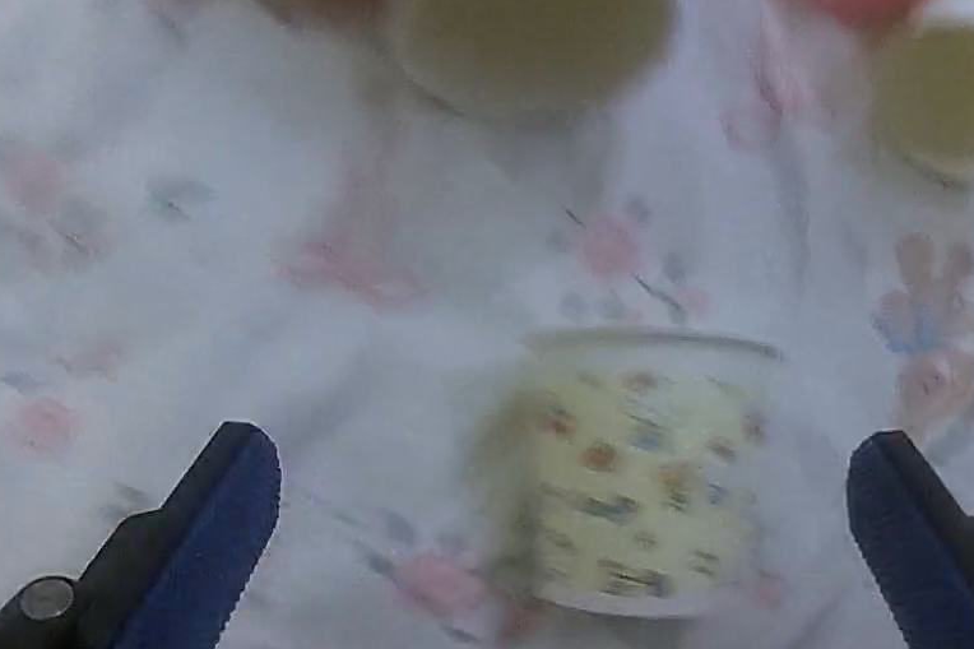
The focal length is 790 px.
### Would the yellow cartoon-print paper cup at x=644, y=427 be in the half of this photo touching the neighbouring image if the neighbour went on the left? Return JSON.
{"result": "no"}

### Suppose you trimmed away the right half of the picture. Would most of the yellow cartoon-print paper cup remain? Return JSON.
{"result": "no"}

